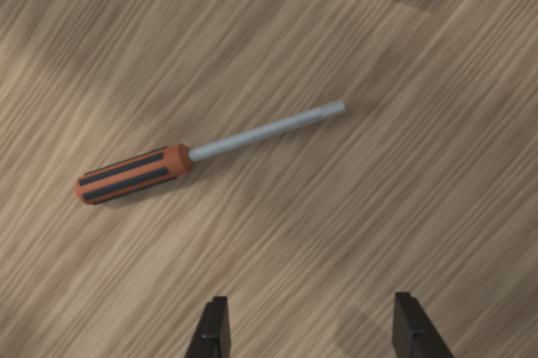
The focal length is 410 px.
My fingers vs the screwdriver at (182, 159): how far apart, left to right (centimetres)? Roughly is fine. 5 cm left.
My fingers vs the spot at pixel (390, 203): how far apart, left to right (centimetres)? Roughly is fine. 4 cm right.
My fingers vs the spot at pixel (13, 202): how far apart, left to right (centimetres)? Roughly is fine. 14 cm left.
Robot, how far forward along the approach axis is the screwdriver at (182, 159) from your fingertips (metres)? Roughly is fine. About 0.05 m.
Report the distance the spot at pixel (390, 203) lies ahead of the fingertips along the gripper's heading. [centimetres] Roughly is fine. About 6 cm.
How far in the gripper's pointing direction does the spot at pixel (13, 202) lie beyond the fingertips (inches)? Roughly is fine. About 3 in.
